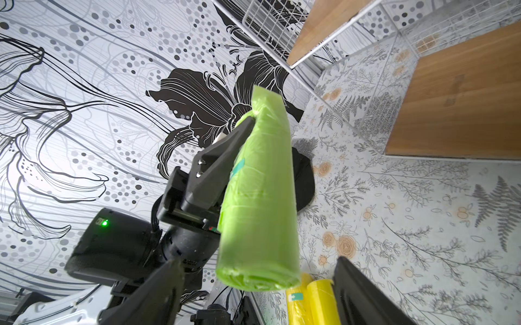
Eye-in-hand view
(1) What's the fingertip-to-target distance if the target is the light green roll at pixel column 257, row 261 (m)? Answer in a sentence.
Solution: Measured at the fingertips, my distance to the light green roll at pixel column 257, row 261 is 0.008 meters.
